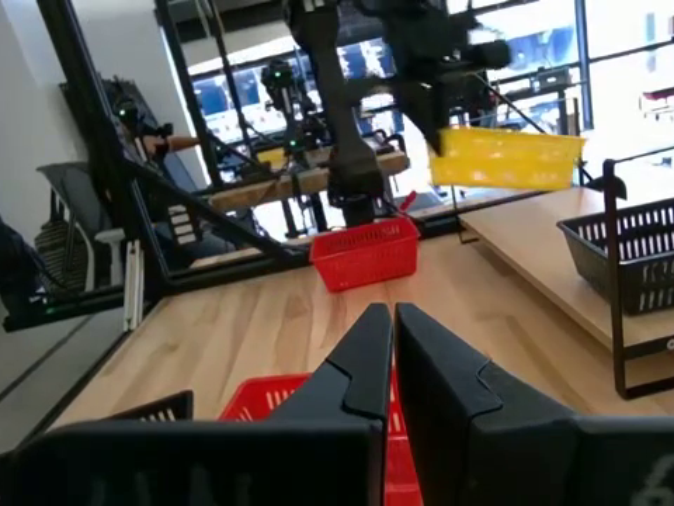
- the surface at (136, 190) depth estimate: 77.3 centimetres
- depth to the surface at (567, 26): 299.8 centimetres
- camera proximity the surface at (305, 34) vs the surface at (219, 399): the surface at (219, 399)
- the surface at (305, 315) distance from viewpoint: 60.4 centimetres
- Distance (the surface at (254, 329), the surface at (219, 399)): 14.4 centimetres
